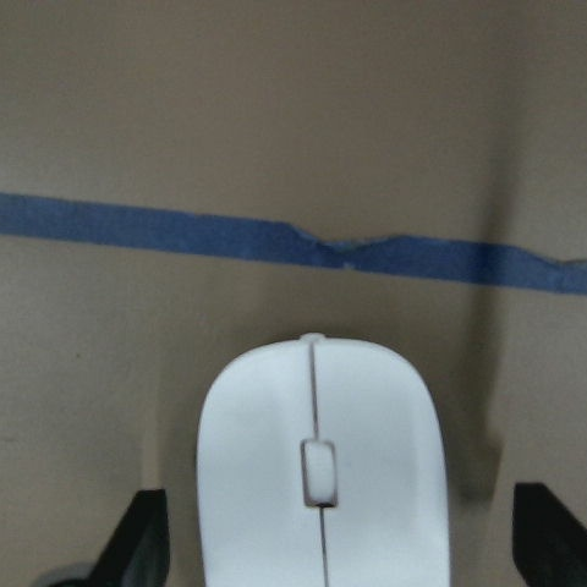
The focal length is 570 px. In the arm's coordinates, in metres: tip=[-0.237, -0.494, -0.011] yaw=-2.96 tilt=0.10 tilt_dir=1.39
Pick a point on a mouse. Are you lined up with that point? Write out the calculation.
Mouse: pixel (323, 482)
Going straight down, the gripper lands at: (336, 498)
Offset right in the image ≈ -0.004 m
Offset up in the image ≈ 0.023 m
Image right, in the arm's axes = (cos(yaw), sin(yaw)) = (cos(-2.96), sin(-2.96)) = (-0.984, -0.181)
Image up, in the arm's axes = (-sin(yaw), cos(yaw)) = (0.181, -0.984)
Move = offset right · image right + offset up · image up = -0.004 · (-0.984, -0.181) + 0.023 · (0.181, -0.984) = (0.008, -0.022) m
Goal = tip + move = (-0.237, -0.494) + (0.008, -0.022) = (-0.229, -0.516) m
Length of the move = √(0.008² + (-0.022)²) = 0.023 m
Lined up (within 0.02 m)? 0.023 ≥ 0.02, so no
